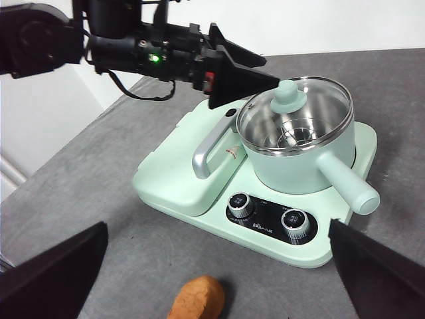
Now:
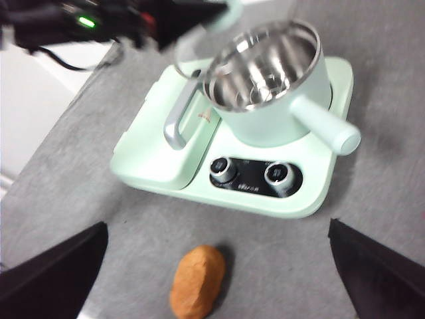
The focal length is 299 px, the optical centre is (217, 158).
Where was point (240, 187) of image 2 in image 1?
[254, 225]
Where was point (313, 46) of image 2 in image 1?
[345, 108]
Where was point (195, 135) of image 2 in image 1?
[219, 167]
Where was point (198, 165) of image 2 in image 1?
[217, 197]
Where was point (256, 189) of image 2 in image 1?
[270, 231]
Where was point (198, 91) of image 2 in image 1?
[230, 128]
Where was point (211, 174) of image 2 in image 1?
[229, 208]
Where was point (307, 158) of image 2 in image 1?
[324, 211]
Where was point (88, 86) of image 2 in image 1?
[121, 102]
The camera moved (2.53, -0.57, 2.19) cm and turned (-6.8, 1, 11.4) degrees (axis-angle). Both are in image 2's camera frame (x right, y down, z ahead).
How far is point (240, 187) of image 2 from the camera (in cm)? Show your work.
In image 1: (254, 225)
Lens distortion: small
With the camera's turn undone = (254, 225) rotated by (6.8, -1, -11.4) degrees = (257, 181)
Parallax in x = 257 − 240 = 17 px
Pixels from centre = 257 − 217 = 40 px
Depth = (focal length × move right − pixels from centre × move ahead) / parallax = (299 × 2.53 − 40 × 2.19) / 17 = (756.47 − 87.6) / 17 = 668.87 / 17 = 39.3 cm
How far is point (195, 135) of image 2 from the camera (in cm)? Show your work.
In image 1: (219, 167)
Lens distortion: small
With the camera's turn undone = (219, 167) rotated by (6.8, -1, -11.4) degrees = (212, 132)
Parallax in x = 212 − 195 = 17 px
Pixels from centre = 212 − 217 = -5 px
Depth = (focal length × move right − pixels from centre × move ahead) / parallax = (299 × 2.53 − (-5) × 2.19) / 17 = (756.47 − (-10.95)) / 17 = 767.42 / 17 = 45.1 cm
